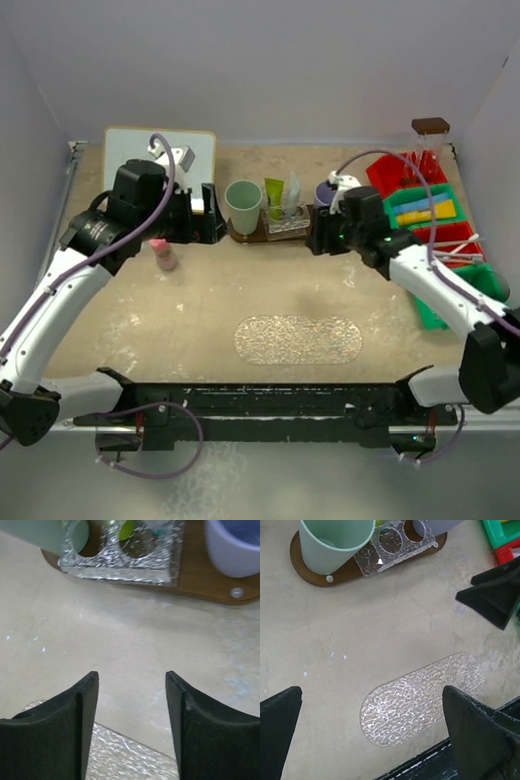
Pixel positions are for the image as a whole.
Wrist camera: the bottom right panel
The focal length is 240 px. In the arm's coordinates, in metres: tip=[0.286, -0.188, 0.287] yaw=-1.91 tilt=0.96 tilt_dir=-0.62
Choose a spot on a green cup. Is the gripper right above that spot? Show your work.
Green cup: pixel (336, 533)
Going straight down, the gripper lands at: (318, 677)
Offset right in the picture ≈ 0.011 m
Offset up in the picture ≈ 0.216 m
Picture right, in the arm's axes = (cos(yaw), sin(yaw)) = (cos(-1.91), sin(-1.91)) = (-0.333, -0.943)
Picture up, in the arm's axes = (-sin(yaw), cos(yaw)) = (0.943, -0.333)
Move = offset right * picture right + offset up * picture up = 0.011 * (-0.333, -0.943) + 0.216 * (0.943, -0.333) = (0.200, -0.082) m
New position = tip + move = (0.286, -0.188) + (0.200, -0.082) = (0.486, -0.270) m
Length of the move = sqrt(0.200^2 + (-0.082)^2) = 0.216 m
Lined up (within 0.02 m)? 0.216 >= 0.02, so no
